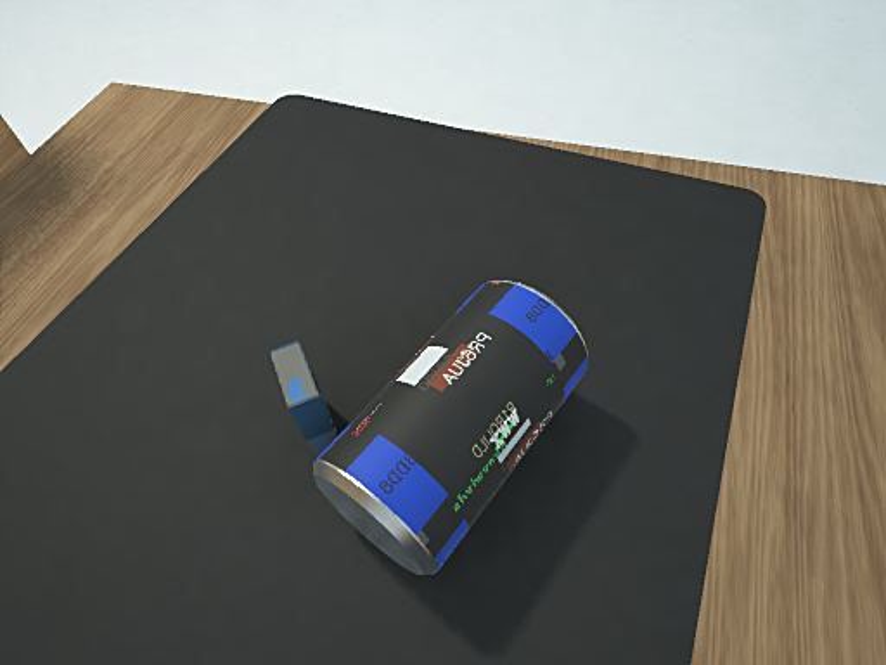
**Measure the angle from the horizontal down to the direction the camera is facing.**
about 53 degrees

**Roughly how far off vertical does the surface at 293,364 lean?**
about 90 degrees

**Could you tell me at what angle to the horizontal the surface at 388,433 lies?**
about 10 degrees

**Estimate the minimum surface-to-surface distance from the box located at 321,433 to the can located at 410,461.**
about 1.3cm

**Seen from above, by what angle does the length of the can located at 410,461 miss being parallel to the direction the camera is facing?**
about 42 degrees

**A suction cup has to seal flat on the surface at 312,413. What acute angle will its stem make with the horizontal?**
about 0 degrees

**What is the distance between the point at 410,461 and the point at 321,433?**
about 7.0cm

